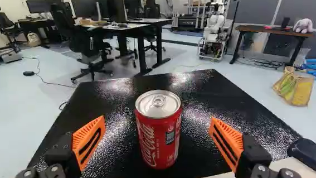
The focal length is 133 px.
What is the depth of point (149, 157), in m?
0.185
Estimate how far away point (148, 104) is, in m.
0.162
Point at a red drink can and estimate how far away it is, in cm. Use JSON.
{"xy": [158, 134], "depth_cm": 15.2}
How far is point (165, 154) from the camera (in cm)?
17.5
